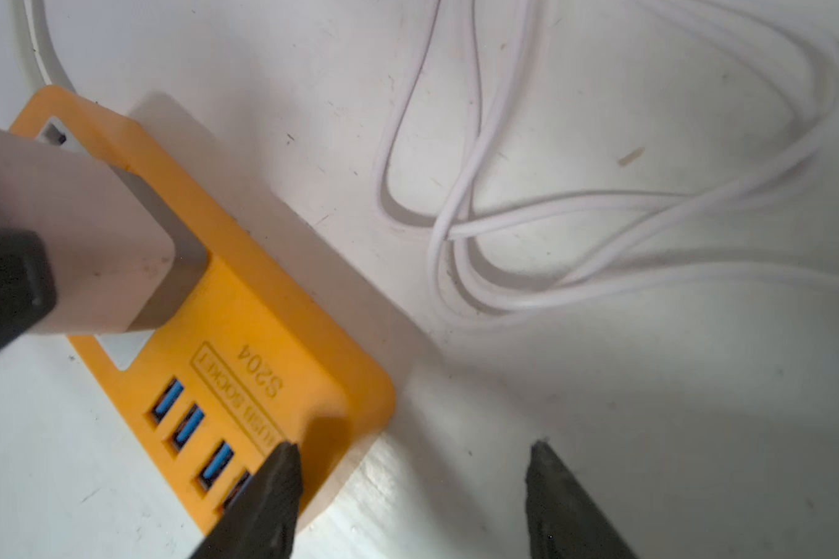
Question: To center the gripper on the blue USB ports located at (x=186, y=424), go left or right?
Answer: left

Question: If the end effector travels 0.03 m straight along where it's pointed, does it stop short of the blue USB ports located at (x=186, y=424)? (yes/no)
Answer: no

